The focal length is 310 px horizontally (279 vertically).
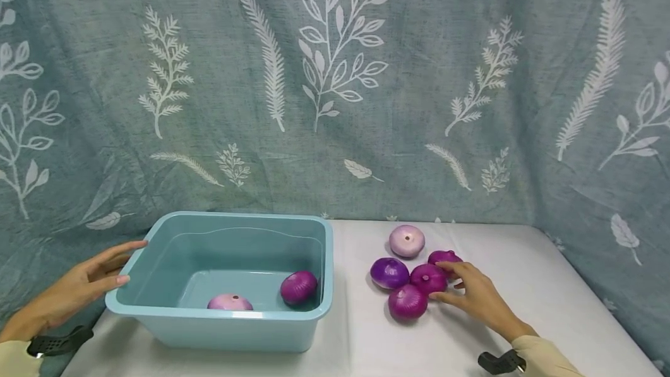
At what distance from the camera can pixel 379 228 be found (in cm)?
80.1

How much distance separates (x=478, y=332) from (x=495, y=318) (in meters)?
0.112

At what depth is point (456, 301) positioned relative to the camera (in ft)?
1.825

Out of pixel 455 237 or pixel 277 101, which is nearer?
pixel 277 101

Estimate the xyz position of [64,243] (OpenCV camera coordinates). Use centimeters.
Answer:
(-46.6, 10.5, 51.7)

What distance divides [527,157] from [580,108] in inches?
5.96

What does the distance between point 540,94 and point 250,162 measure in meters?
0.593

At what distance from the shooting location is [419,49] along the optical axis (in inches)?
21.93

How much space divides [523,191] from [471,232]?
16.8 centimetres

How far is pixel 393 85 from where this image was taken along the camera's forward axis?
61.8cm

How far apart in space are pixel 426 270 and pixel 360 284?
0.474ft

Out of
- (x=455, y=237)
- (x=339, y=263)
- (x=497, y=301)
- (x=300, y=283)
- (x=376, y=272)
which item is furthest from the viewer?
(x=455, y=237)

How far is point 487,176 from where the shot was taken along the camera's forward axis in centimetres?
75.5

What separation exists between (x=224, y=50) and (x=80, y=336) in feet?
1.779

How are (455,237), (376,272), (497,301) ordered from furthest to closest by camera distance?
(455,237), (376,272), (497,301)

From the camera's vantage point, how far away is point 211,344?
52.0 cm

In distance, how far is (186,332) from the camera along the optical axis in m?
0.503

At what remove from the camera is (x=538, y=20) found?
504mm

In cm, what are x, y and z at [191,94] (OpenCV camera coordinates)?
(-28.5, -20.7, 61.3)

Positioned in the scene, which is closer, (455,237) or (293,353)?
(293,353)

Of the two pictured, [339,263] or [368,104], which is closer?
[368,104]

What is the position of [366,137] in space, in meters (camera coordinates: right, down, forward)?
(0.064, -0.118, 0.657)

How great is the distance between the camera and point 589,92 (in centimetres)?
57.6
